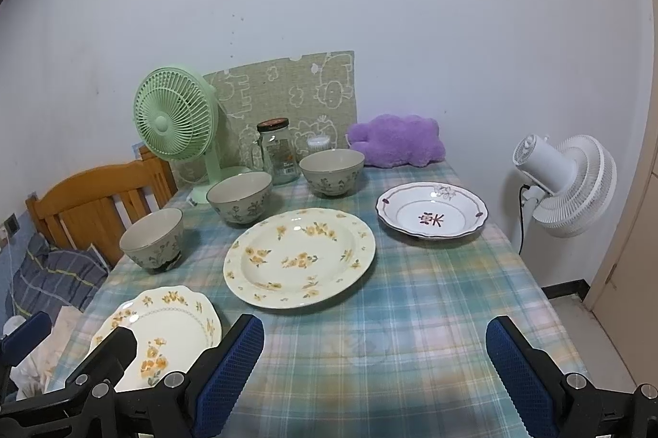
[request] For the purple plush toy seen at (390, 141) and the smaller bowl seen at (323, 176), which is farther from the camera?
[reply] purple plush toy
[request] is the smaller bowl seen at (323, 176) over 6 cm wide
(Y/N)
[reply] Y
[request] How long is the purple plush toy seen at (390, 141) from one end to the other in cm? Just the number.
[reply] 21.2
[request] Identify whichever of the white plate seen at (300, 257) and the white fan seen at (573, 176) lies farther from the camera.
[reply] white fan
